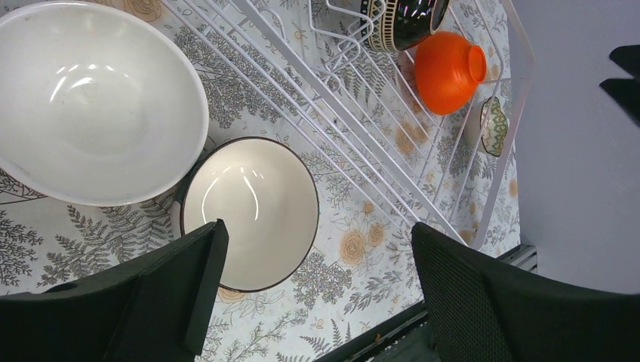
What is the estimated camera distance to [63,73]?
0.671 feet

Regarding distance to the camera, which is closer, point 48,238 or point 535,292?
point 535,292

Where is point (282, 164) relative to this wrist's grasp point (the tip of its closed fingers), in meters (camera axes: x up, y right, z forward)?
(0.036, -0.030, 0.119)

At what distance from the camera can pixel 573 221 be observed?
680 millimetres

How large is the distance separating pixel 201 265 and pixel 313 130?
9.88 inches

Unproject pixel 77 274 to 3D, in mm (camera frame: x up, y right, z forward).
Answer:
(-63, -169, 222)

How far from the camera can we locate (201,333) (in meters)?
0.118

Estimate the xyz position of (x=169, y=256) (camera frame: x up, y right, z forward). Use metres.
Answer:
(-0.022, -0.046, 0.098)

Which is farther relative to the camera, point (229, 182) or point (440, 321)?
point (229, 182)

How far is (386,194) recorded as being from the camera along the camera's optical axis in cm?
42.4

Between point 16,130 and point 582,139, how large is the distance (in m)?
0.840

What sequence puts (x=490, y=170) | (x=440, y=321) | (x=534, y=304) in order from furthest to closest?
1. (x=490, y=170)
2. (x=440, y=321)
3. (x=534, y=304)

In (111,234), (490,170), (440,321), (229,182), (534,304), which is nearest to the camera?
(534,304)

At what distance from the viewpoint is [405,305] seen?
44.6cm

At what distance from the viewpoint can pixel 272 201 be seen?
299 mm

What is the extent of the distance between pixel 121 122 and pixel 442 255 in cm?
23.2

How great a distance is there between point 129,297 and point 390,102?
0.404 meters

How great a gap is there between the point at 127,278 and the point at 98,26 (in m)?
0.185

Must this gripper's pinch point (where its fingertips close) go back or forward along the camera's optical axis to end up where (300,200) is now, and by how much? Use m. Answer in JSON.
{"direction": "forward", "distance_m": 0.130}

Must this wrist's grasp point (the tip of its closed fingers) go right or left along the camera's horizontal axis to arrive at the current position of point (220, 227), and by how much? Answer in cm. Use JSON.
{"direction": "left", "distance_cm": 4.1}

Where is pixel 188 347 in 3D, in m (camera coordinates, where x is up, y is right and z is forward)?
(-0.054, -0.044, 0.107)

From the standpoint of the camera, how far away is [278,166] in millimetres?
271

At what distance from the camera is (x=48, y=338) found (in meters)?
0.055

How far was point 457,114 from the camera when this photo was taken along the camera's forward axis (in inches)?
21.10

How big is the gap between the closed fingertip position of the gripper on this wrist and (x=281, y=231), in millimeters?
145

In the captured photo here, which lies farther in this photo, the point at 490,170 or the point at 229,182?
the point at 490,170

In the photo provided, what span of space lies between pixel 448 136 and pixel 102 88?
1.518 ft
